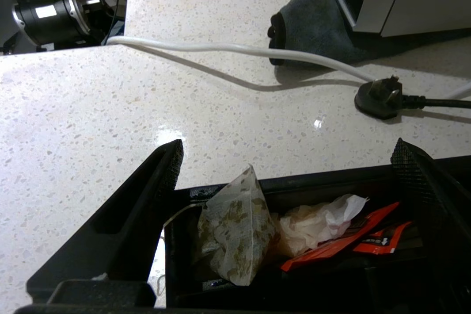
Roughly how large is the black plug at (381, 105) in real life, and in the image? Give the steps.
Physical size: about 3.6 cm
Edges: (374, 81), (385, 119)
Size in pixels = sqrt((385 - 374)^2 + (119 - 81)^2) = 40 px
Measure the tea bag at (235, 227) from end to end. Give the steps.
Physical size: about 3.9 cm
Edges: (215, 271), (257, 181)
Size in pixels = sqrt((257 - 215)^2 + (271 - 181)^2) = 99 px
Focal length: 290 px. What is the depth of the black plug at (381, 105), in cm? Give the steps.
Depth = focal length * physical size / size in pixels = 290 * 3.6 / 40 = 26.1 cm
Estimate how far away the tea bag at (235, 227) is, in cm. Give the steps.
Depth = focal length * physical size / size in pixels = 290 * 3.9 / 99 = 11.4 cm
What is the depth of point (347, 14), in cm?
27.6
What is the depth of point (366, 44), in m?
0.286
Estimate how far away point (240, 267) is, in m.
0.105
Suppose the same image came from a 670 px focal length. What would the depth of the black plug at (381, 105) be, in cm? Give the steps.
Depth = focal length * physical size / size in pixels = 670 * 3.6 / 40 = 60.3 cm
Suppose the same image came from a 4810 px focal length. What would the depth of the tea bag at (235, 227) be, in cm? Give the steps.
Depth = focal length * physical size / size in pixels = 4810 * 3.9 / 99 = 189.5 cm
